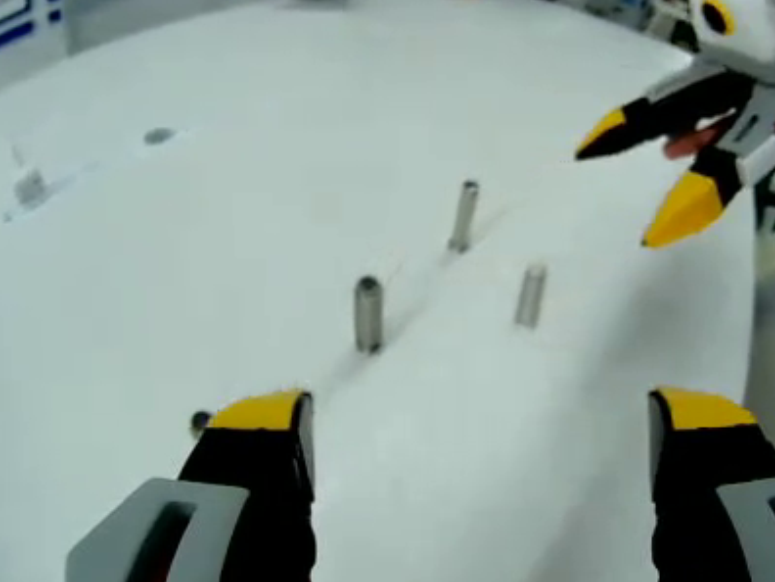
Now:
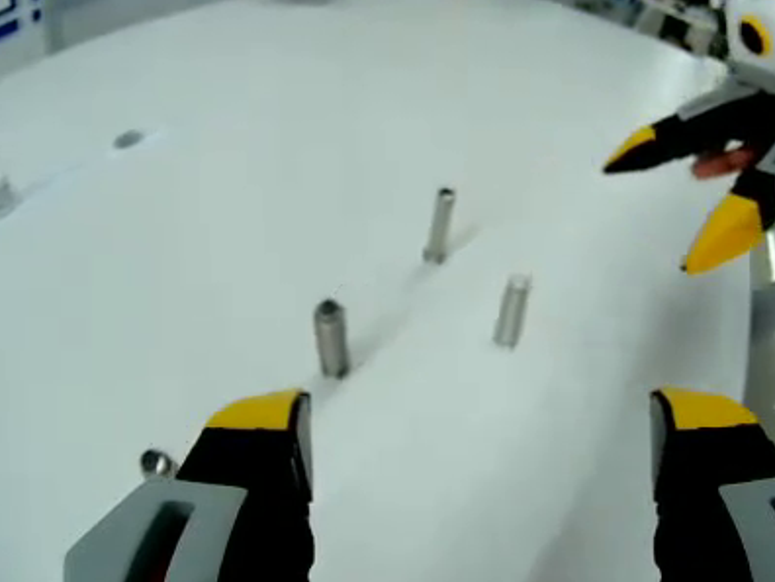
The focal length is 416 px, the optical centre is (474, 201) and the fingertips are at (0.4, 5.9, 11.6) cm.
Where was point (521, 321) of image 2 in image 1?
[539, 307]
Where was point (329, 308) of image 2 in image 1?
[368, 284]
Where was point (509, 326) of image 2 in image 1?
[528, 311]
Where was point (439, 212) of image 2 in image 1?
[463, 204]
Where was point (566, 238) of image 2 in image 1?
[581, 230]
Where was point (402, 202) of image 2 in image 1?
[425, 196]
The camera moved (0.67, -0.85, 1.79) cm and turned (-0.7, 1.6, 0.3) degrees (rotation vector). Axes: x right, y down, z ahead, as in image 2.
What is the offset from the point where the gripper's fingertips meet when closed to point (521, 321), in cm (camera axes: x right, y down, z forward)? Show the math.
Same point in image 1: (539, 307)
Lens distortion: small
With the camera's turn undone = (539, 307) rotated by (0.7, -1.6, -0.3) degrees = (528, 301)
Disparity in y = 301 - 321 = -20 px
Pixels from centre = 301 - 201 = 100 px
Depth = (focal length × move down - pixels from centre × move ahead) / disparity = (416 × (-0.85) - 100 × 1.79) / (-20) = (-353.6 - 179) / (-20) = -532.6 / (-20) = 26.6 cm
Right of the camera ≈ 3.1 cm
Down from the camera ≈ 7.9 cm
From the fingertips = (right, down, depth) - fingertips = (3.1, 7.9, 26.6) - (0.4, 5.9, 11.6) = (2.7, 2.0, 15.0) cm
Between the fingers? no
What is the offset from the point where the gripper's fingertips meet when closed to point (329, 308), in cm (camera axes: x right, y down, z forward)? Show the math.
Same point in image 1: (368, 284)
Lens distortion: too large to triangulate
Depth by eye ≈ 18.1 cm
Right of the camera ≈ -6.7 cm
Down from the camera ≈ 5.0 cm
From the fingertips = (right, down, depth) - fingertips = (-6.7, 5.0, 18.1) - (0.4, 5.9, 11.6) = (-7.1, -0.9, 6.5) cm
Between the fingers? no
